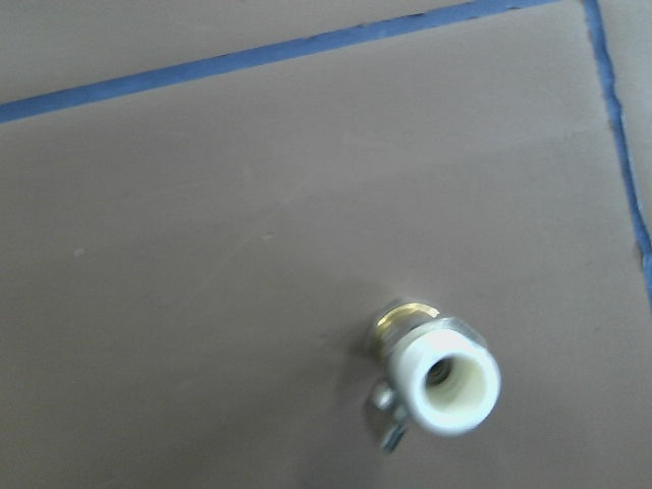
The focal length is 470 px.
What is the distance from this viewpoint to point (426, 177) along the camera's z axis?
26.7cm

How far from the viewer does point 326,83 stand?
26.2 cm

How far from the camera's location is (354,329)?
26.4 centimetres

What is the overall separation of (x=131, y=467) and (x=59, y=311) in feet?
0.30

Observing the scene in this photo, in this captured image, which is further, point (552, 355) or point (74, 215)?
point (552, 355)

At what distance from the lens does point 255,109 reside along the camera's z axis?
25.9 centimetres

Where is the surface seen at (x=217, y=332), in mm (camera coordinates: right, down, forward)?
(-59, 47, 259)

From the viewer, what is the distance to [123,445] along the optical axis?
25.5cm

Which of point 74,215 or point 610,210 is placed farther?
point 610,210

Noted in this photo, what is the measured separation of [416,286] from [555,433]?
11.9 centimetres

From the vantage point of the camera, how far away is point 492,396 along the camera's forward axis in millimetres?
171

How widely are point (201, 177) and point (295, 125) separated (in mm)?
59

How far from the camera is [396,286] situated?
266 millimetres

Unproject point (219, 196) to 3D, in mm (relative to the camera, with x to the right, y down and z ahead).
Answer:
(-58, -28, 258)

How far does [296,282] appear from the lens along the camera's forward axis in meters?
0.26

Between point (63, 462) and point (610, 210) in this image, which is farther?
point (610, 210)

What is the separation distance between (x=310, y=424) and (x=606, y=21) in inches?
11.29

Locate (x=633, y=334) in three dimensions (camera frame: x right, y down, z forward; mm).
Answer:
(179, 51, 276)

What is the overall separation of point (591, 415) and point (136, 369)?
0.26 metres

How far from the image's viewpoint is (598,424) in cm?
27.5

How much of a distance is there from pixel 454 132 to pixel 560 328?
0.13 m
